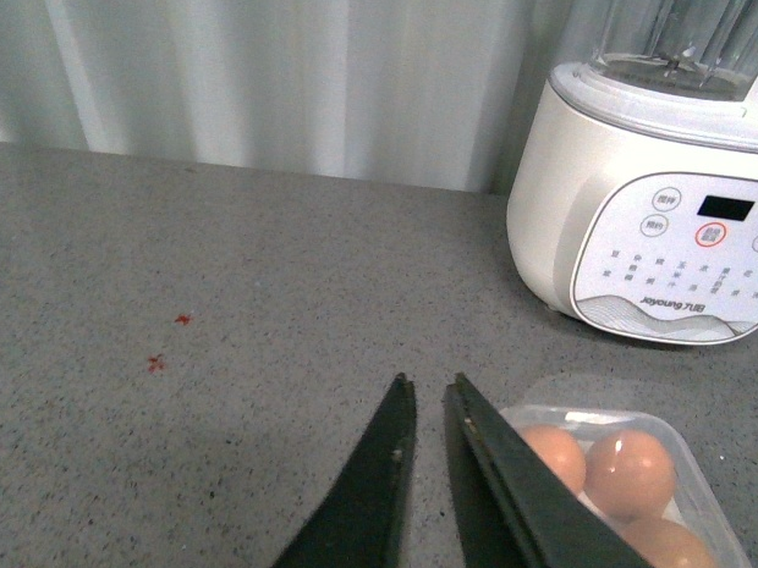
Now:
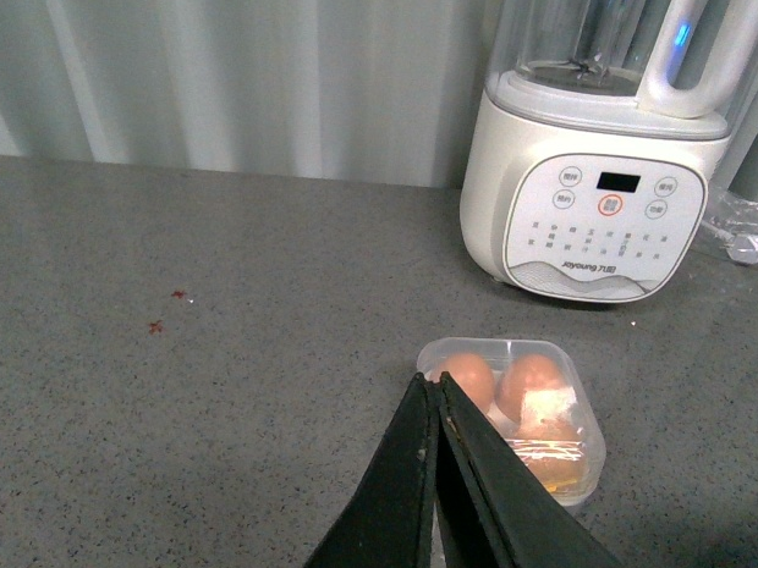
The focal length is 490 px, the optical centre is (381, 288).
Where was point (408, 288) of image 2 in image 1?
[452, 318]
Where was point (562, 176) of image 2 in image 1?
[657, 198]
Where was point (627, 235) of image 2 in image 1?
[726, 270]
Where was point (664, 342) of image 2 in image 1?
[754, 393]
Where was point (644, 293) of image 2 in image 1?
[734, 336]
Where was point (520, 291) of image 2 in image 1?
[581, 324]
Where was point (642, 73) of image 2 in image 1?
[753, 76]
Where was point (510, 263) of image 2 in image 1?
[578, 296]
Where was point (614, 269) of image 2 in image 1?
[702, 308]
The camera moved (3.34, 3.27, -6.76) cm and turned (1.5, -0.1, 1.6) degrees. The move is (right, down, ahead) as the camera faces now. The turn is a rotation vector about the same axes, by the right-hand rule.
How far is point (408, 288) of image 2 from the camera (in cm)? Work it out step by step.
Same point in image 1: (452, 318)
Lens distortion: small
Corrected for the turn = (452, 318) rotated by (-1.5, 0.1, -1.6) degrees = (454, 329)
Shift in x = 454 - 408 = 46 px
Pixels from centre = 454 - 381 = 73 px
Depth = (focal length * move right - pixels from centre * move ahead) / shift = (490 * 3.34 - 73 * (-6.76)) / 46 = (1636.6 - (-493.48)) / 46 = 2130.08 / 46 = 46.3 cm
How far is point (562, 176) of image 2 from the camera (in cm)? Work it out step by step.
Same point in image 1: (657, 198)
Lens distortion: small
Corrected for the turn = (657, 198) rotated by (-1.5, 0.1, -1.6) degrees = (654, 203)
Shift in x = 654 - 562 = 92 px
Pixels from centre = 654 - 381 = 273 px
Depth = (focal length * move right - pixels from centre * move ahead) / shift = (490 * 3.34 - 273 * (-6.76)) / 92 = (1636.6 - (-1845.48)) / 92 = 3482.08 / 92 = 37.8 cm
